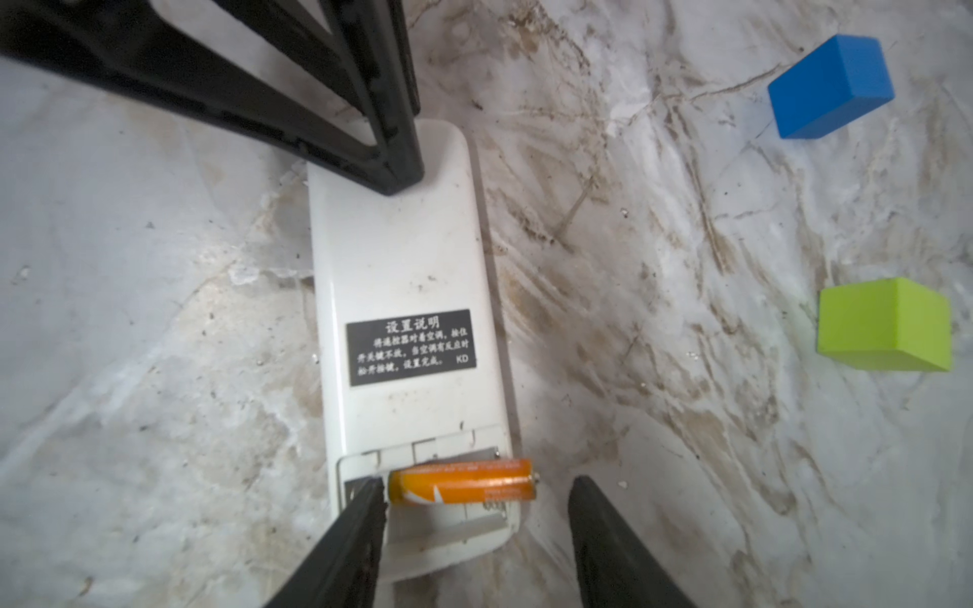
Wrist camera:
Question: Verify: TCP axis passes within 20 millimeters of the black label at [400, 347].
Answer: No.

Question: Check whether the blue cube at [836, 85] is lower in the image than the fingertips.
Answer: No.

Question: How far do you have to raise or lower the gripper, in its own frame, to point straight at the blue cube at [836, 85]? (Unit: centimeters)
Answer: up by 9.9

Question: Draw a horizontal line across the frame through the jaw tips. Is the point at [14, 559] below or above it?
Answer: Below.

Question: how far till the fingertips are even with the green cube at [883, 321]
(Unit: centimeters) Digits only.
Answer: 6.0

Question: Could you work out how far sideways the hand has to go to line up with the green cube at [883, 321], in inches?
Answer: right by 6.7

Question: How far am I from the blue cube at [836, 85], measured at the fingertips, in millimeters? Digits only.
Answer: 226

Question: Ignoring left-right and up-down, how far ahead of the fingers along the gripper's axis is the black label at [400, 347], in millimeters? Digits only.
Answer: 23

